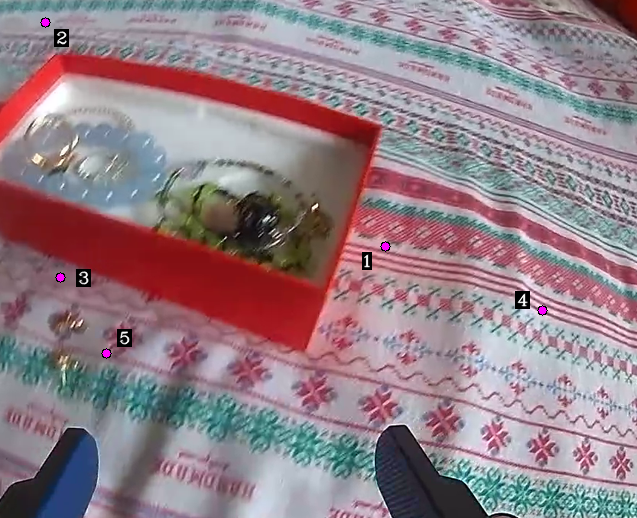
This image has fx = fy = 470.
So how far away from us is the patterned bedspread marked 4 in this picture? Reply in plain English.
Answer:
23.7 centimetres, roughly.
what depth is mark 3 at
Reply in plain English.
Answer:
About 20.4 centimetres.
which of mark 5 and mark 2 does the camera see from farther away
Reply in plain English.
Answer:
That's mark 2.
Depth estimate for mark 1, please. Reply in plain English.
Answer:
24.6 centimetres.
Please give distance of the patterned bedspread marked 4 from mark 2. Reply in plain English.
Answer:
Around 43.4 centimetres.
